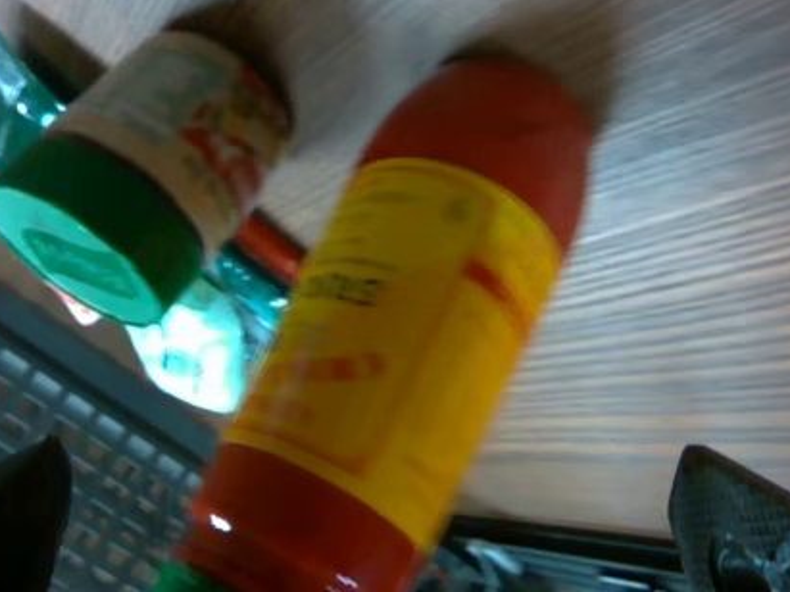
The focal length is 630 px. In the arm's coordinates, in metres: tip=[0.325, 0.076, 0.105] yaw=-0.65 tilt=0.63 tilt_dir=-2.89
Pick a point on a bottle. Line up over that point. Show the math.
Bottle: at (421, 293)
Spot straight below the gripper: (537, 108)
Offset right in the picture ≈ -0.007 m
Offset up in the picture ≈ -0.012 m
Picture right, in the arm's axes = (cos(yaw), sin(yaw)) = (cos(-0.65), sin(-0.65)) = (0.796, -0.605)
Picture up, in the arm's axes = (-sin(yaw), cos(yaw)) = (0.605, 0.796)
Move = offset right × picture right + offset up × picture up = -0.007 × (0.796, -0.605) + (-0.012) × (0.605, 0.796) = (-0.013, -0.005) m
Target = tip + move = (0.325, 0.076) + (-0.013, -0.005) = (0.312, 0.071) m
Length of the move = √((-0.013)² + (-0.005)²) = 0.014 m
Lined up before moving (within 0.02 m)? 0.014 < 0.02, so yes
